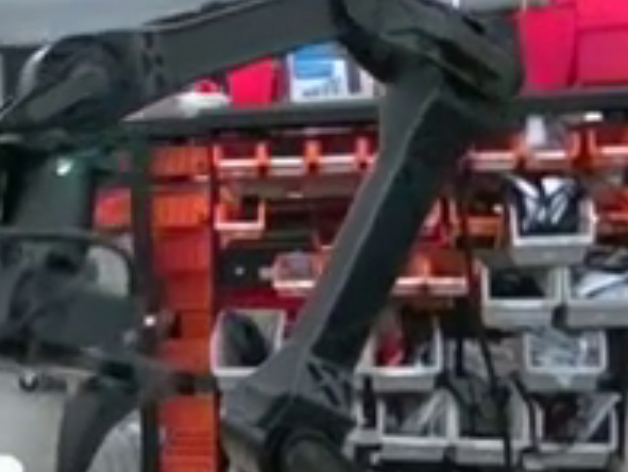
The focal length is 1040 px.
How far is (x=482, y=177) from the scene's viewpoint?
224.6cm

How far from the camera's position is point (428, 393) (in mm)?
2293

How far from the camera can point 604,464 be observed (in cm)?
236.0

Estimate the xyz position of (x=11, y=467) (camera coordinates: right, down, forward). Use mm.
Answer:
(-156, 120, 511)

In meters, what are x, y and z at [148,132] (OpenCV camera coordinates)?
(-0.426, -0.267, 2.652)

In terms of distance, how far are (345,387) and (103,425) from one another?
0.548ft

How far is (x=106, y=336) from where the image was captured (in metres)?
0.577

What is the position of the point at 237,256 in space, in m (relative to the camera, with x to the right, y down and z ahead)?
(-0.194, 0.051, 2.574)

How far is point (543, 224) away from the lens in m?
2.220

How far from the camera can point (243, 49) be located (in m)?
0.636

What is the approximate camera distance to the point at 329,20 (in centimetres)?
66.8

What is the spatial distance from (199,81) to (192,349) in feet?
6.793

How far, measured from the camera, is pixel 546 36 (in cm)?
229.1

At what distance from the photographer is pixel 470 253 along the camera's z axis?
7.375 feet

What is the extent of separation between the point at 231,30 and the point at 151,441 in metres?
2.235
